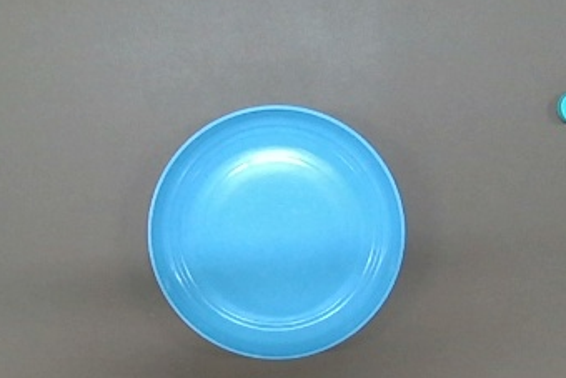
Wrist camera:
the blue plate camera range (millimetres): 516
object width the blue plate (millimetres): 199
